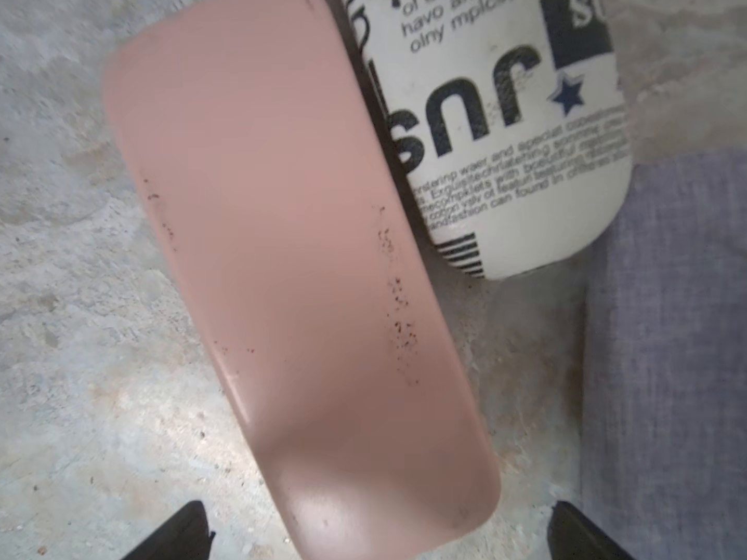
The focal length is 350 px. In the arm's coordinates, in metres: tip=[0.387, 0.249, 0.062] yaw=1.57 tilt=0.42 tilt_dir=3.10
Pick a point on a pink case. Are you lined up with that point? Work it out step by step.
Pink case: at (237, 111)
Where the gripper would land: (373, 494)
Error right in the image ≈ -0.039 m
Error up in the image ≈ 0.104 m
Image right, in the arm's axes = (cos(yaw), sin(yaw)) = (cos(1.57), sin(1.57)) = (0.001, 1.000)
Image up, in the arm's axes = (-sin(yaw), cos(yaw)) = (-1.000, 0.001)
Move = error right · image right + error up · image up = -0.039 · (0.001, 1.000) + 0.104 · (-1.000, 0.001) = (-0.104, -0.039) m
Goal = tip + move = (0.387, 0.249) + (-0.104, -0.039) = (0.283, 0.210) m
Length of the move = √((-0.104)² + (-0.039)²) = 0.111 m
Lined up (within 0.02 m)? 0.111 ≥ 0.02, so no
